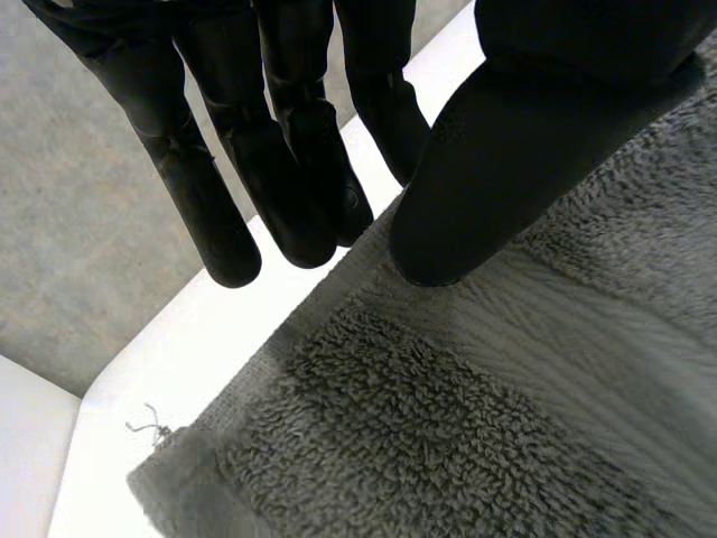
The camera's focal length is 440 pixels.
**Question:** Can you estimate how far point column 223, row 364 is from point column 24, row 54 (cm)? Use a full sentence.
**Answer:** Point column 223, row 364 lies at a distance from point column 24, row 54 of about 44.1cm.

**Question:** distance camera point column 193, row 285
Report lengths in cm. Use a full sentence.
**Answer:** The range from the camera to point column 193, row 285 is 64.2cm.

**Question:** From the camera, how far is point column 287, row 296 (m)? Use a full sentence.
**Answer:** From the lens, point column 287, row 296 is about 0.457m away.

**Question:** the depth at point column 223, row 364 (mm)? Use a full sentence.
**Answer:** Point column 223, row 364 sits 437mm from the camera.

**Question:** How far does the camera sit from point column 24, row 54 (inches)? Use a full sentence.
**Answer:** The z-distance from the camera to point column 24, row 54 is 20.2in.

